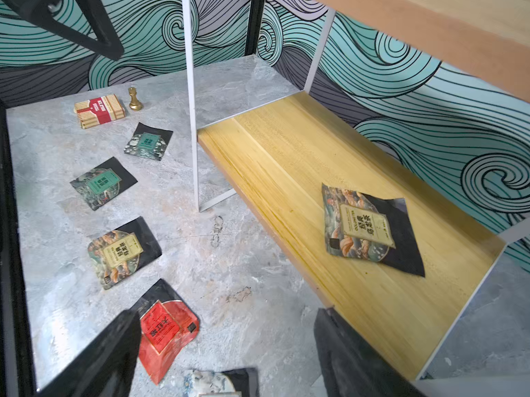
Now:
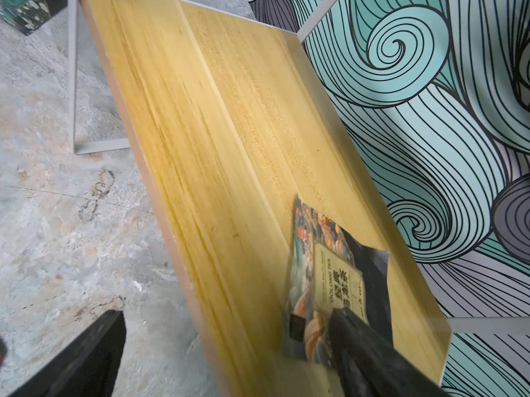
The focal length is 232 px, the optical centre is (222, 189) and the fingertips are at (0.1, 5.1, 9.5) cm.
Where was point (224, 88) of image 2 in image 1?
[266, 146]
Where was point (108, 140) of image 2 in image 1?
[213, 198]
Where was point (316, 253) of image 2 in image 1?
[342, 209]
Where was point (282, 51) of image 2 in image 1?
[296, 107]
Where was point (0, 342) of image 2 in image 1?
[196, 315]
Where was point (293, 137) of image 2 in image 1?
[314, 154]
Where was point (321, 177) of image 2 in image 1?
[341, 169]
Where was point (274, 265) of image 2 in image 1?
[316, 219]
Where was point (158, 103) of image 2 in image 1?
[240, 167]
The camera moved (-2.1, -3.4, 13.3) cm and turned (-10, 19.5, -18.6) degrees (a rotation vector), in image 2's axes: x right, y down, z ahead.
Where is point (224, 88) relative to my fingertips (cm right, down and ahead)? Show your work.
Same point in image 1: (266, 146)
Lens distortion: small, but non-square pixels can throw off triangulation
Depth by eye: about 14.9 cm
Right of the camera: about 0.1 cm
Down from the camera: about -6.1 cm
Offset = (right, down, depth) - fingertips = (0.1, -6.1, 14.9) - (0.1, 5.1, 9.5) = (0.0, -11.2, 5.4) cm
Is that point where the fingertips would close? no
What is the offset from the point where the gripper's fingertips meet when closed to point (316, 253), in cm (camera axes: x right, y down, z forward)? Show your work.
Same point in image 1: (342, 209)
Lens distortion: small
Corrected for the turn = (342, 209) rotated by (10, -19.5, 18.6) degrees = (250, 190)
Parallax in x = 250 - 316 = -66 px
Pixels from centre = 250 - 222 = 28 px
Depth = (focal length * move right - pixels from centre * move ahead) / parallax = (232 * (-2.1) - 28 * 13.3) / (-66) = (-487.2 - 372.4) / (-66) = -859.6 / (-66) = 13.0 cm
Right of the camera: about 5.3 cm
Down from the camera: about 3.3 cm
Offset = (right, down, depth) - fingertips = (5.3, 3.3, 13.0) - (0.1, 5.1, 9.5) = (5.2, -1.8, 3.5) cm
Is that point where the fingertips would close? no
